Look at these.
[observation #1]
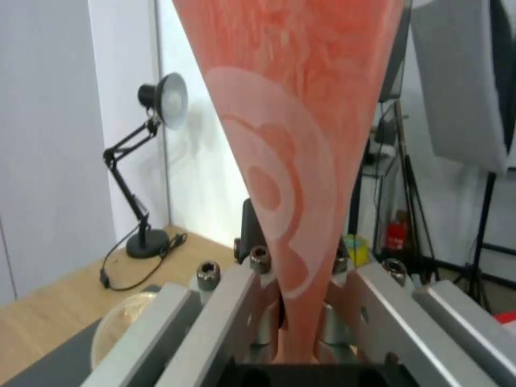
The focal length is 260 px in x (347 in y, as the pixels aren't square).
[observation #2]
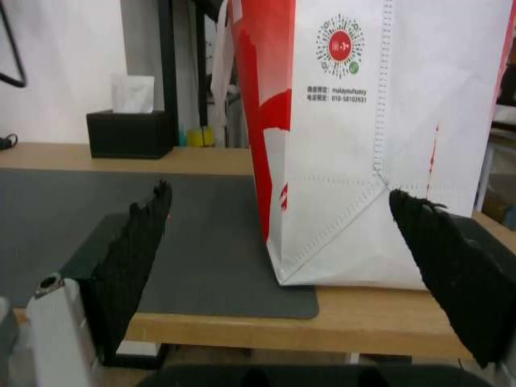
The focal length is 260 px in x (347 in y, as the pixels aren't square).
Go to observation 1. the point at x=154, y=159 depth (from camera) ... 39.9in
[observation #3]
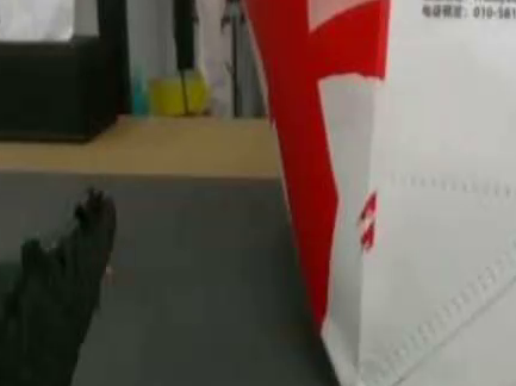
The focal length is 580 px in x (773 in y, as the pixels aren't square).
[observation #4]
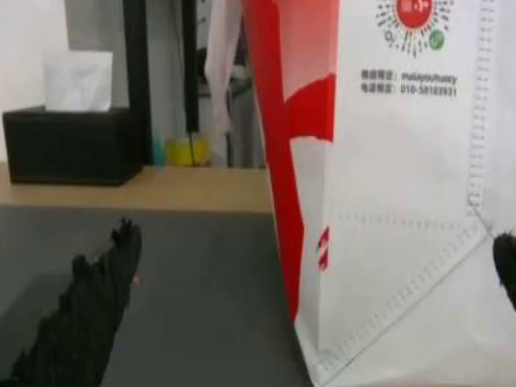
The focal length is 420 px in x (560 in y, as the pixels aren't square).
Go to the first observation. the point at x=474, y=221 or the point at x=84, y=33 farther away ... the point at x=474, y=221
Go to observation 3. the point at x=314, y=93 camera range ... 11.7in
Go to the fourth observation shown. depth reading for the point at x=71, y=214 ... 24.7in
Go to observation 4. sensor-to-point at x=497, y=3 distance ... 9.6in
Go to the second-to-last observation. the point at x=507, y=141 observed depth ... 10.2in
